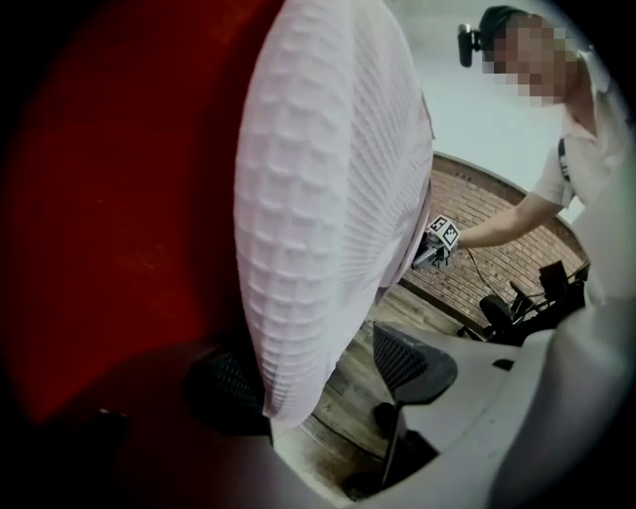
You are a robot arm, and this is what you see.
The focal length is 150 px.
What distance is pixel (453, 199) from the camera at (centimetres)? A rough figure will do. 114 centimetres
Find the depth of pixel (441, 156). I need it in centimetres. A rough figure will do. 112 centimetres
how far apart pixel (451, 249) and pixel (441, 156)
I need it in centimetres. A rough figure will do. 143 centimetres
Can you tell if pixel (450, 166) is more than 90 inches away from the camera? no
